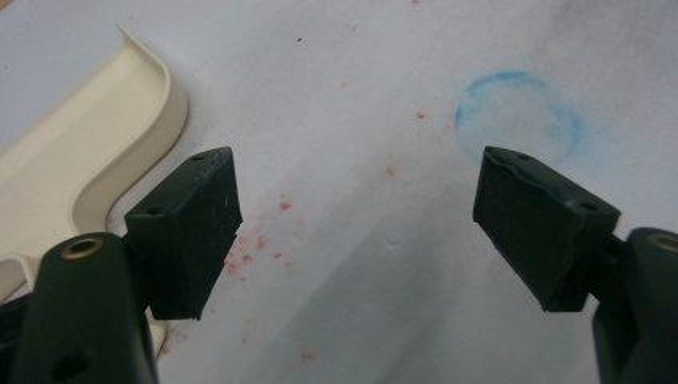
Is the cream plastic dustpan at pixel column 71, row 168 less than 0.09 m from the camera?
No.
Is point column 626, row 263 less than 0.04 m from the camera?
No.
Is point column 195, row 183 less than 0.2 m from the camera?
Yes.
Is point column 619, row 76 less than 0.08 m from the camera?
No.
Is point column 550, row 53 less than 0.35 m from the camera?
Yes.
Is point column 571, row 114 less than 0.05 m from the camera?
No.
